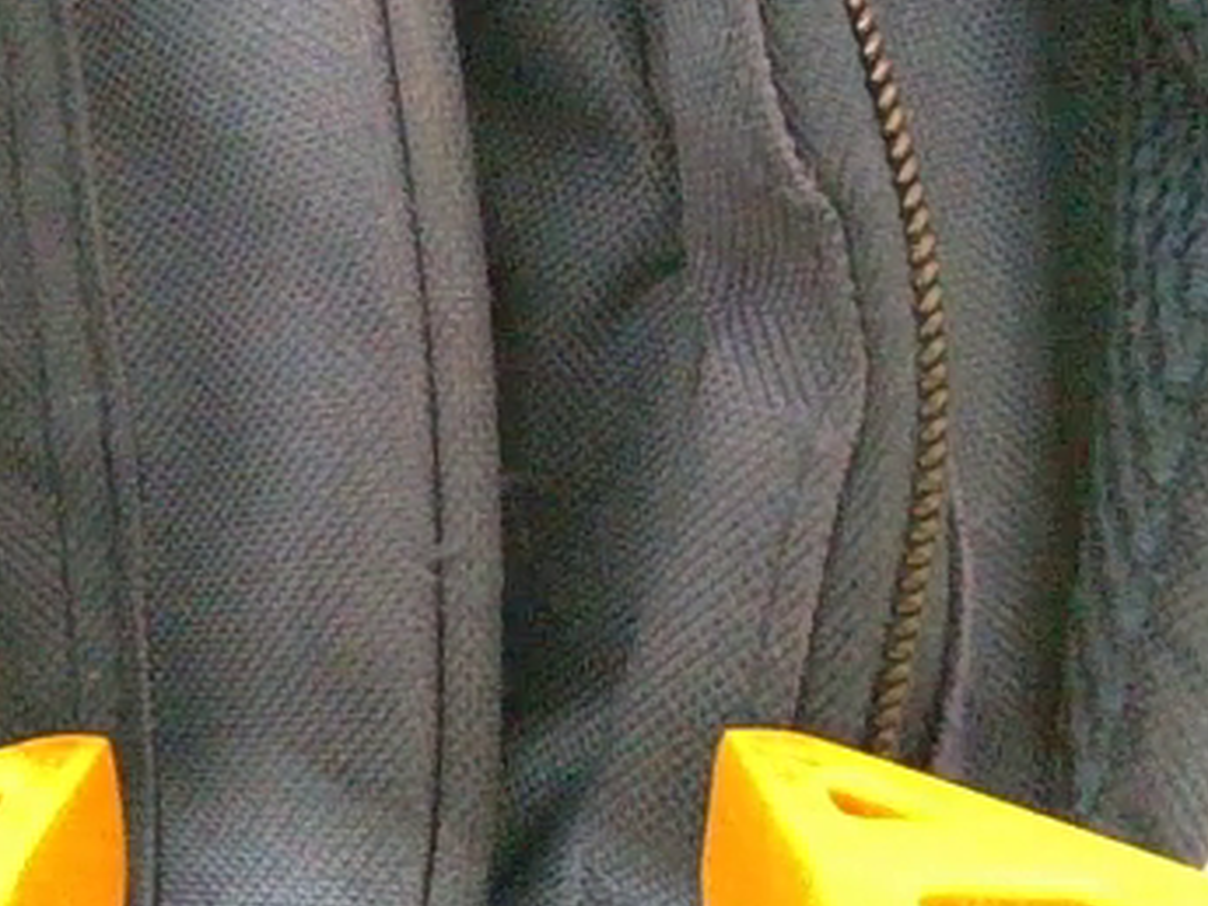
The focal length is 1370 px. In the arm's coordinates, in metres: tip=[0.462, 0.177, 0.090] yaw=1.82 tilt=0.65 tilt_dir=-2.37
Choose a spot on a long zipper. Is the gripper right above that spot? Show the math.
Long zipper: pixel (838, 68)
Where the gripper would land: (472, 800)
Error right in the image ≈ 0.028 m
Error up in the image ≈ 0.052 m
Image right, in the arm's axes = (cos(yaw), sin(yaw)) = (cos(1.82), sin(1.82)) = (-0.247, 0.969)
Image up, in the arm's axes = (-sin(yaw), cos(yaw)) = (-0.969, -0.247)
Move = error right × image right + error up × image up = 0.028 × (-0.247, 0.969) + 0.052 × (-0.969, -0.247) = (-0.057, 0.014) m
Target = tip + move = (0.462, 0.177) + (-0.057, 0.014) = (0.405, 0.191) m
Distance to move = √((-0.057)² + 0.014²) = 0.059 m
Lined up (within 0.02 m)? 0.059 ≥ 0.02, so no
